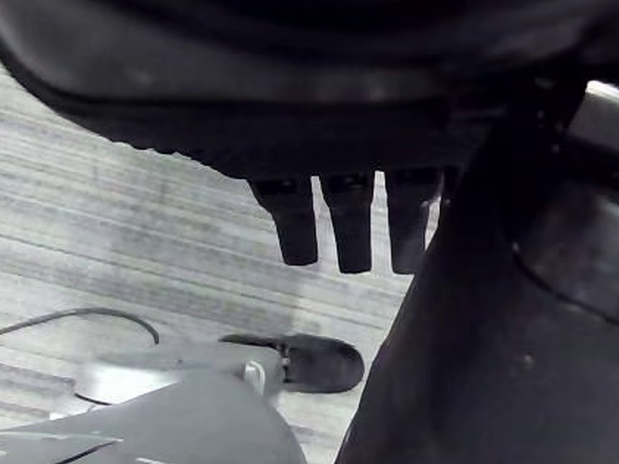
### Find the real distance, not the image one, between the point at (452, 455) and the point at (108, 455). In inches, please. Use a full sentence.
The point at (452, 455) and the point at (108, 455) are 4.5 inches apart.

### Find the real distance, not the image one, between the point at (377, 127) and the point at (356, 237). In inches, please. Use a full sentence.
The point at (377, 127) and the point at (356, 237) are 3.6 inches apart.

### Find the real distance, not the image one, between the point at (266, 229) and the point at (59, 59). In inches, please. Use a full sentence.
The point at (266, 229) and the point at (59, 59) are 23.0 inches apart.

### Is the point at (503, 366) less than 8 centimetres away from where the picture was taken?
Yes.

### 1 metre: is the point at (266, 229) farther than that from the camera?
No.

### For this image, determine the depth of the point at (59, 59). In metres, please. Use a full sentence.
Looking through the camera, the point at (59, 59) is about 0.067 metres away.

